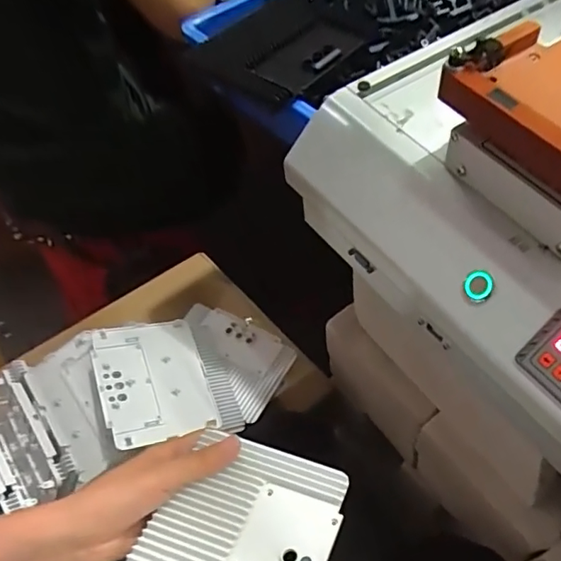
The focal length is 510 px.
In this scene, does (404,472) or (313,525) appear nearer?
(313,525)

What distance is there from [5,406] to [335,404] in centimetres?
44.9

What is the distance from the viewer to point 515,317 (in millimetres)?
304

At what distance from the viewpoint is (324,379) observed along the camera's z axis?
0.815 meters

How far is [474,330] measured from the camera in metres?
0.318

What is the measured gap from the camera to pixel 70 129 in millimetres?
938

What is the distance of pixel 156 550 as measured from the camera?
1.168 ft

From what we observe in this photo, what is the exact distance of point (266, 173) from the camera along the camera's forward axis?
80.1 centimetres

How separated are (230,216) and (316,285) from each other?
0.826ft

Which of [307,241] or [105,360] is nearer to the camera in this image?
[105,360]

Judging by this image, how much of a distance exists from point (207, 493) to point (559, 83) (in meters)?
0.382

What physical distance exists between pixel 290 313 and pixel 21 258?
604 millimetres

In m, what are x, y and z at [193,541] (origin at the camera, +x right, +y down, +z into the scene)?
(-0.062, 0.191, 0.359)

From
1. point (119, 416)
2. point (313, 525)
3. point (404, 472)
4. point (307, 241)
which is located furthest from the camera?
point (307, 241)

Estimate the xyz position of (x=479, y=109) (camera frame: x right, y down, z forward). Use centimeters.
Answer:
(12.5, -10.3, 32.0)

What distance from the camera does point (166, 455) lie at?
39.7cm

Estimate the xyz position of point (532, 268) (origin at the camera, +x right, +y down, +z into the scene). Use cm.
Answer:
(16.1, -0.7, 30.8)

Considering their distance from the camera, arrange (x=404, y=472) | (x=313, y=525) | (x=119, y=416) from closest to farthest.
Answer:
(x=313, y=525), (x=119, y=416), (x=404, y=472)

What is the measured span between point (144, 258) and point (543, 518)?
0.907 metres

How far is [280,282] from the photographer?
43.91 inches

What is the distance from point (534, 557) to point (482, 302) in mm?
398

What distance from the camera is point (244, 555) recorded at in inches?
13.75
